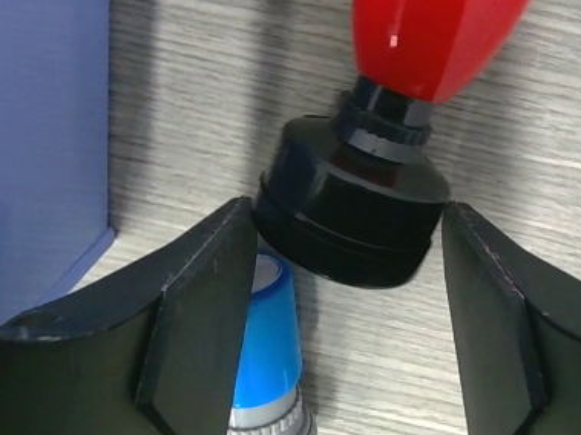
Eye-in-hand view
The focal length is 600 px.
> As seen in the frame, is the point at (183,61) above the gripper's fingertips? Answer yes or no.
Yes.
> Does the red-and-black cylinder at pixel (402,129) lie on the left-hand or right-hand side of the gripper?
Right.
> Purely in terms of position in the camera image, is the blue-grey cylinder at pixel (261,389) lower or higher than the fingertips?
Lower.
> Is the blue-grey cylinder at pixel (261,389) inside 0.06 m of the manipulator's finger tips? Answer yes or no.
Yes.
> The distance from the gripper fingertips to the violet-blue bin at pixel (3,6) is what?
8.6 cm.
